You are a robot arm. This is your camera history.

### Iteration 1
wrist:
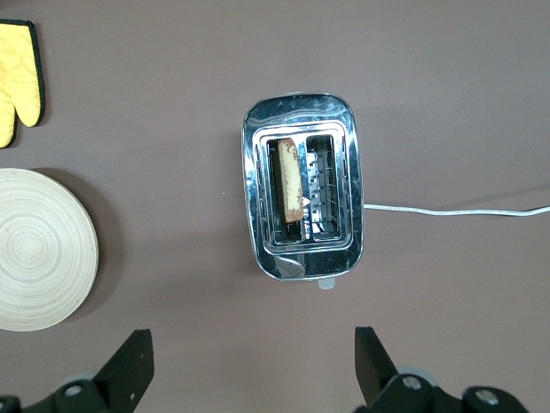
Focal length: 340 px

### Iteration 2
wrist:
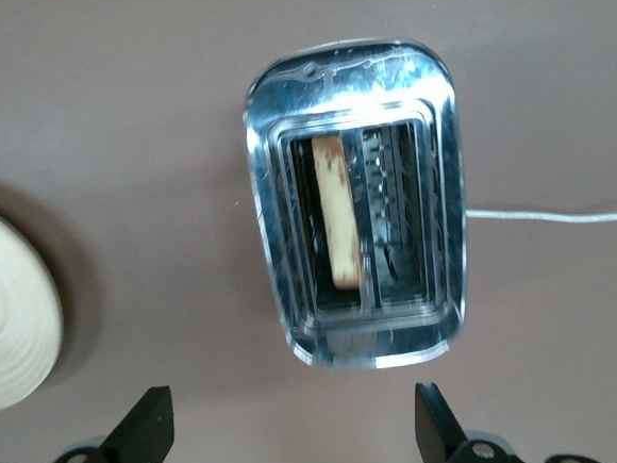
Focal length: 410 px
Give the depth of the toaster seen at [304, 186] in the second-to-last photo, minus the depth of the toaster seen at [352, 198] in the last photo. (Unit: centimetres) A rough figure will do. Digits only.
16

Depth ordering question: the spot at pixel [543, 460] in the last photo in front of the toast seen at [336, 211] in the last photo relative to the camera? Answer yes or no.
No.

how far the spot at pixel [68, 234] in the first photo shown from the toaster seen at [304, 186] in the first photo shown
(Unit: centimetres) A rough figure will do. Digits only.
46

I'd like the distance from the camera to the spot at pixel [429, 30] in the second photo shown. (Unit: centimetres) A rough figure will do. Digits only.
43

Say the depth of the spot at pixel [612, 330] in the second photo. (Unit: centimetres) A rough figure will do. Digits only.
50

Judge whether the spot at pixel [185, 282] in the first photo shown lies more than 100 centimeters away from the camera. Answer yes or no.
No.

